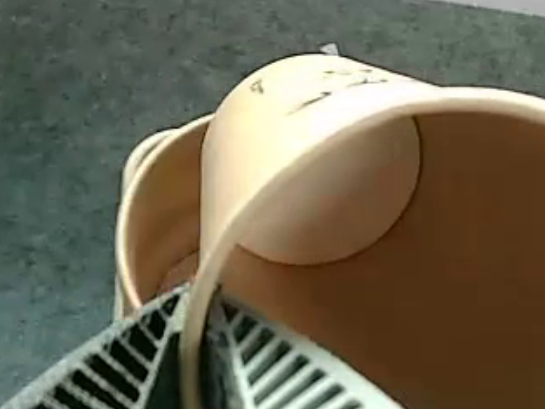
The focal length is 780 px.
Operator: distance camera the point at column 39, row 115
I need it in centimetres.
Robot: 40.0
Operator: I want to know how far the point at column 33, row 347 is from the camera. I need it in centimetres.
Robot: 35.1
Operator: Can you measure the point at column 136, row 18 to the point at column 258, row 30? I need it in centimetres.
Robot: 6.9
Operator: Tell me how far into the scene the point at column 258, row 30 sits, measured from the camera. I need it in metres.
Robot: 0.448
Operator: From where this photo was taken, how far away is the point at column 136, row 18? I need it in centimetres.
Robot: 43.6
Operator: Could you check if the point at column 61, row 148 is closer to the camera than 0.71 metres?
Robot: Yes.
